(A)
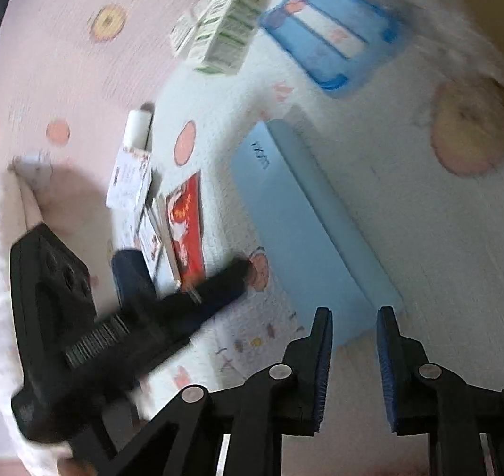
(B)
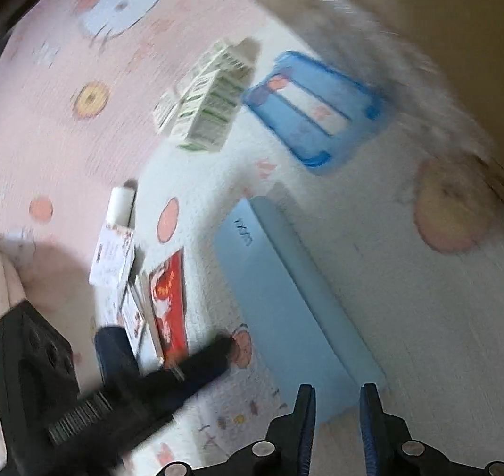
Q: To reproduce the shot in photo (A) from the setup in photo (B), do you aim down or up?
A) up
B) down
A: B
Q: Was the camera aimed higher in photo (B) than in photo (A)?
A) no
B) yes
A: B
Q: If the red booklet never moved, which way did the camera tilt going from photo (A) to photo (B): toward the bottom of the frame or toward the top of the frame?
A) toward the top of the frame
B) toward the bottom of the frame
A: A
